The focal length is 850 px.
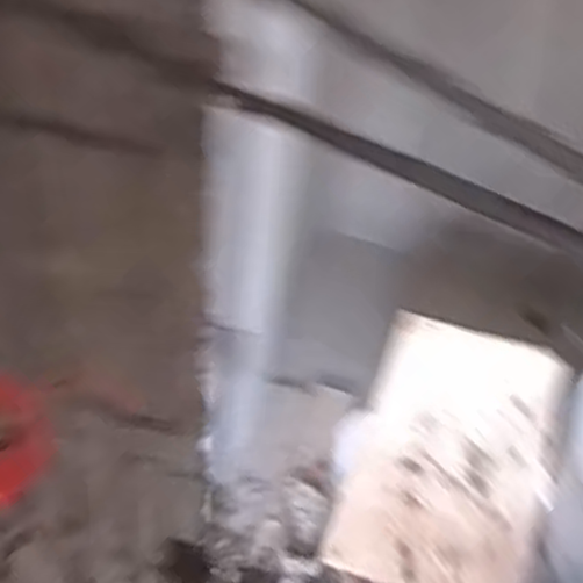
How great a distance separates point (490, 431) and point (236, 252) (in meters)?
1.069

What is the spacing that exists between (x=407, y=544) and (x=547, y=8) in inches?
63.64

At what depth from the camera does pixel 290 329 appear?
288.1 cm

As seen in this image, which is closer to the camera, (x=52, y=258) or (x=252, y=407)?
(x=52, y=258)

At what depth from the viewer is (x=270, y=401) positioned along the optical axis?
271.4 cm

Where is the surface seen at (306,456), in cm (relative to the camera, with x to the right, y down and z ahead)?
(4.8, 49.8, 263.8)

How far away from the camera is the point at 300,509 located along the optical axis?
2.535 m

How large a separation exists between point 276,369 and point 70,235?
2266 millimetres

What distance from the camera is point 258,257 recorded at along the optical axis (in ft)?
9.513

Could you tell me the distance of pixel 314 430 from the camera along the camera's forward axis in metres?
2.669

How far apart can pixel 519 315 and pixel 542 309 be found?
0.083 meters

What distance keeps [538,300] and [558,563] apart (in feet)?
3.329

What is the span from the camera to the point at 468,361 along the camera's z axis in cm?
241.1

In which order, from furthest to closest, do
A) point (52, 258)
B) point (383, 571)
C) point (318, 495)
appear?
point (318, 495)
point (383, 571)
point (52, 258)

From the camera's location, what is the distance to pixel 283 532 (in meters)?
2.494

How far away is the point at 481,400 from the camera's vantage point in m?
2.319

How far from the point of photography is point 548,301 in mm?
2767

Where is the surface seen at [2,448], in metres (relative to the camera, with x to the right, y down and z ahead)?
(-0.175, 0.095, 0.542)

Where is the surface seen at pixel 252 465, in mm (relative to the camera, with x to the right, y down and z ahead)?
(-112, 512, 2599)

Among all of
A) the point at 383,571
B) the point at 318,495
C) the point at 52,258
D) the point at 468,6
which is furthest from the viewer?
the point at 318,495

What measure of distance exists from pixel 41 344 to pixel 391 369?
1.982 m

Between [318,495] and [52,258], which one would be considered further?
[318,495]
